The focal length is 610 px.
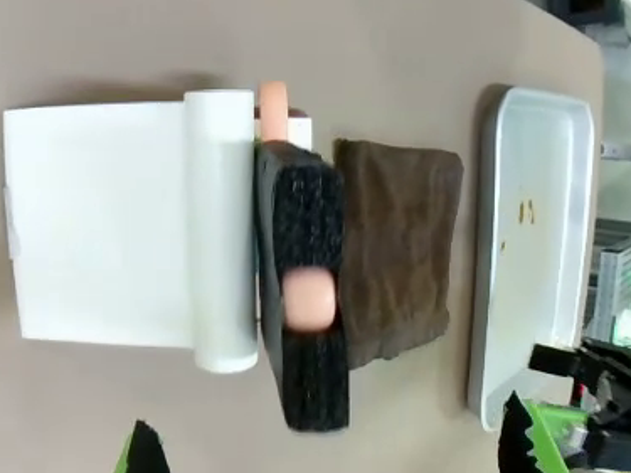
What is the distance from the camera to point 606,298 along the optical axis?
75.55 inches

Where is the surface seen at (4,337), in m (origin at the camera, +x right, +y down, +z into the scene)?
(-0.142, 0.045, 0.250)

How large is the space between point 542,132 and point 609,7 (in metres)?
3.23

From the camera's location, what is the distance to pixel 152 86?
0.965 ft

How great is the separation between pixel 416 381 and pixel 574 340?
0.45 m

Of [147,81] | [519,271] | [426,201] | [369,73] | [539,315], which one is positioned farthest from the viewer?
[539,315]

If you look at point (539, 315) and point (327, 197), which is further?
point (539, 315)

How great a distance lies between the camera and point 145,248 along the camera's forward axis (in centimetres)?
24.2

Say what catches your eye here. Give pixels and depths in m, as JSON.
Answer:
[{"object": "cloth", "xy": [399, 251], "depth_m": 0.464}, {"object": "lint roller", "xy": [222, 226], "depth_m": 0.224}]

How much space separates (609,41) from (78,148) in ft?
13.83

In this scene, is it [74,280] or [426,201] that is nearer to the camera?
[74,280]

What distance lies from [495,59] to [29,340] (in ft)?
1.63

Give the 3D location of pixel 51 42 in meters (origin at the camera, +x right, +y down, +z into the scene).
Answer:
(-0.119, -0.089, 0.250)

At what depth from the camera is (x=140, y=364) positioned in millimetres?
311

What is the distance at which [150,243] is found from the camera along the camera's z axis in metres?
0.24

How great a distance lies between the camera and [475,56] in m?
0.54

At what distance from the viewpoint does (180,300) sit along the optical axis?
0.801 ft

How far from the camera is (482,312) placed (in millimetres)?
597
